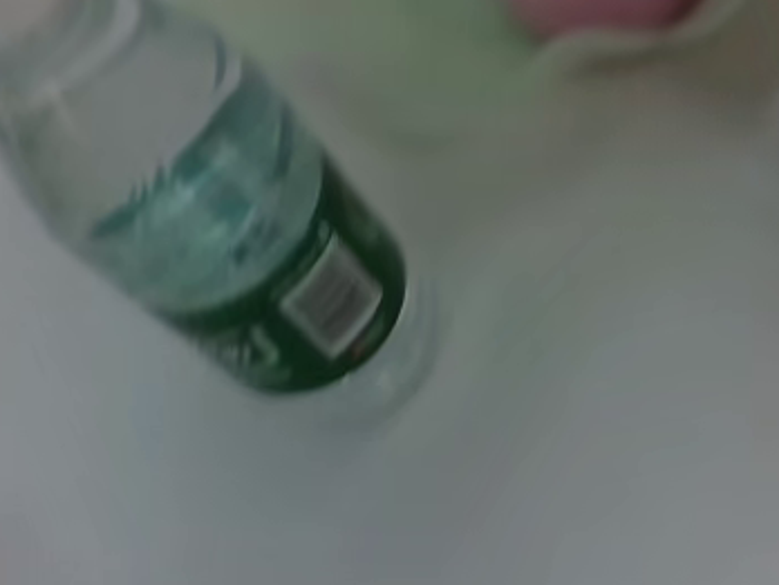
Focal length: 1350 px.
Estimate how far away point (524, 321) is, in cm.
37.2
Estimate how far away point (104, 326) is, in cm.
42.0
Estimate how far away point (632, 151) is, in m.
0.38
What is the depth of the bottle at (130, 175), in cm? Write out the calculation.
Physical size ~ 5.4 cm
Endpoints: (69, 245), (237, 56)
Apparent size = sqrt((237 - 69)**2 + (245 - 56)**2) = 253 px
Depth = focal length * physical size / apparent size = 1350 * 5.4 / 253 = 28.8 cm
